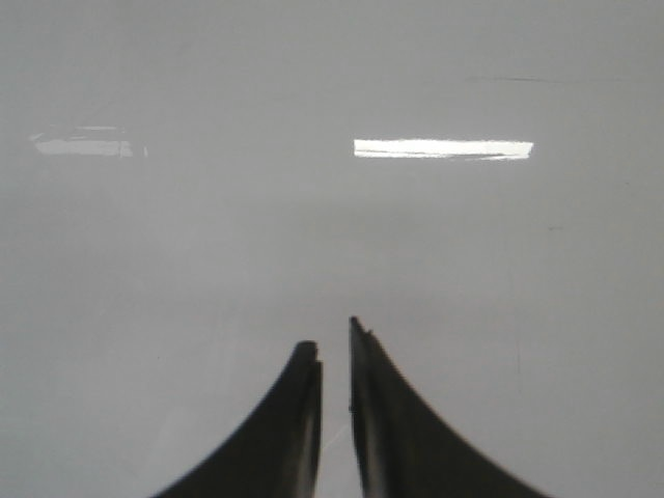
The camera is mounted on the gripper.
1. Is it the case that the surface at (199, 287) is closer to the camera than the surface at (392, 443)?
nope
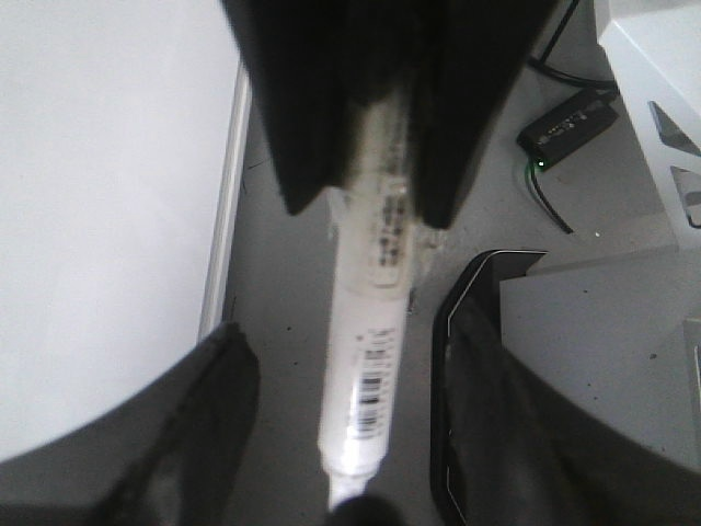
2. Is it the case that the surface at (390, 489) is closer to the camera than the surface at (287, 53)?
nope
